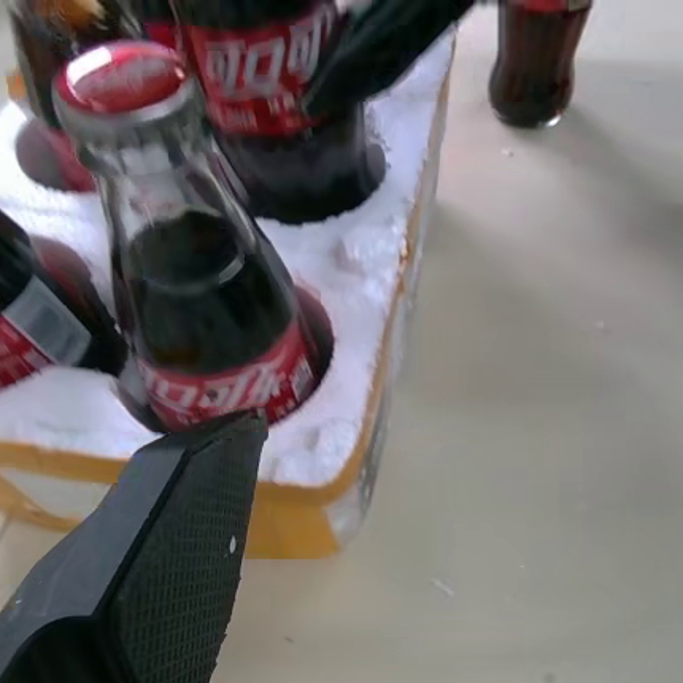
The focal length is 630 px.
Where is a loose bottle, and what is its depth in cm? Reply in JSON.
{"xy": [532, 62], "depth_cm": 36.5}
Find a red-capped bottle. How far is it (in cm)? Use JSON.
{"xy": [192, 304], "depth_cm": 14.7}
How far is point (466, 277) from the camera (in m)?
0.326
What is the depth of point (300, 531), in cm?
20.4
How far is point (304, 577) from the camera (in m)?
0.242
